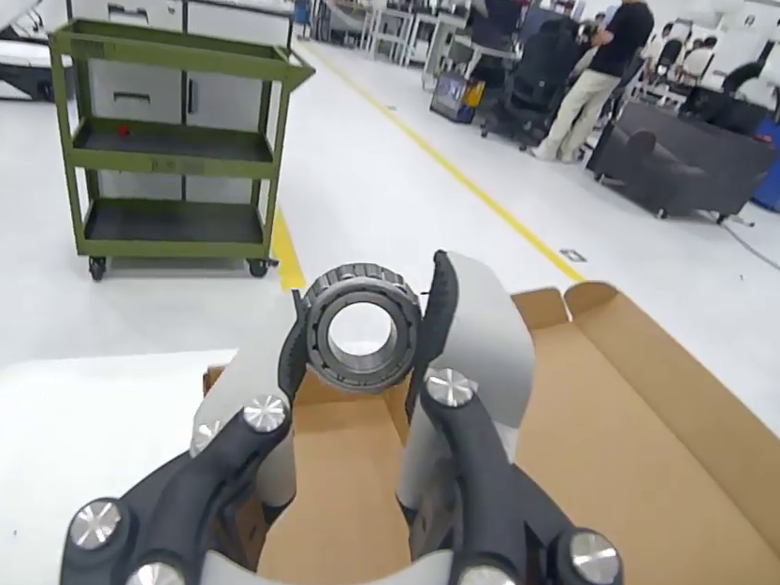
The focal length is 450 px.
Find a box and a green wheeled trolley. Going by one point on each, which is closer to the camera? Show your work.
Box: pixel (728, 534), depth ≈ 32.6 cm
Green wheeled trolley: pixel (175, 143), depth ≈ 149.0 cm
Depths: 32.6 < 149.0
Closer to the camera: box
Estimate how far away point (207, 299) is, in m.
1.594
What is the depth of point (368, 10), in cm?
531.9
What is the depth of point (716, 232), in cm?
299.6
